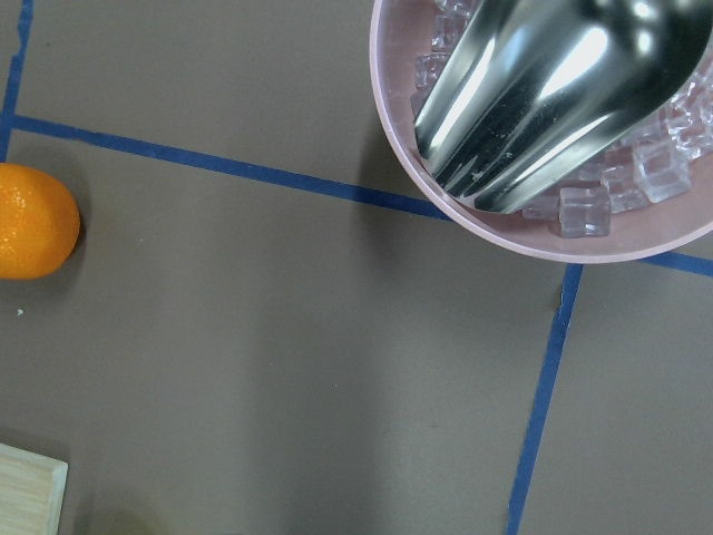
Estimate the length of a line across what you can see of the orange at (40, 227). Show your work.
Actual span ≈ 6.8 cm
Edge pixels: (40, 171), (40, 275)
Span in the image = 275 - 171 = 104 px
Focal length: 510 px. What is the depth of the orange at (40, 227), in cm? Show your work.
Distance from the camera = focal length · actual span / span in the image = 510 · 6.8 / 104 = 33.3 cm
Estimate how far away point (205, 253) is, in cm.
35.5
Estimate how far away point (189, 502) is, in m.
0.363
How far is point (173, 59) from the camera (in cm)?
35.2
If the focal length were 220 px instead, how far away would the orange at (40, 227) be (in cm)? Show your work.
Distance from the camera = focal length · actual span / span in the image = 220 · 6.8 / 104 = 14.4 cm
